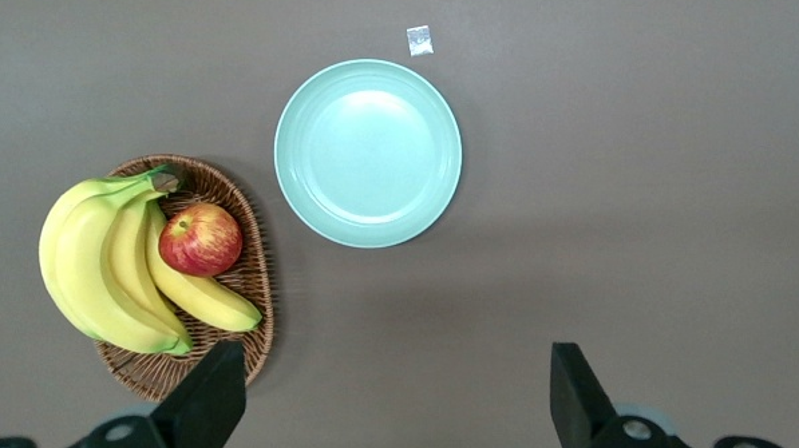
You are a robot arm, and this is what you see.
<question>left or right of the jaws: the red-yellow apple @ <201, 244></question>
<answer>The answer is left.</answer>
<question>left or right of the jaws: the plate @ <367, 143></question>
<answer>Left, judging by the image.</answer>
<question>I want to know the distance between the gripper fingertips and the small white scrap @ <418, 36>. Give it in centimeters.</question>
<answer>Around 43.5 cm, I'd say.</answer>
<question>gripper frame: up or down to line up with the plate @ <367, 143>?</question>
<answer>Move the gripper up.</answer>
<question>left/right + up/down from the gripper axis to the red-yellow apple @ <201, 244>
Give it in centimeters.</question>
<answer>Move 22.0 cm left and 5.5 cm down.</answer>
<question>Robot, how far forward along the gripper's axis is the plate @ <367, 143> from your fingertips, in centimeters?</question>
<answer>40.0 cm more.</answer>
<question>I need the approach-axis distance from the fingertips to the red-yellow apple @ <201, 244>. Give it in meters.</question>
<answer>Approximately 0.345 m.</answer>
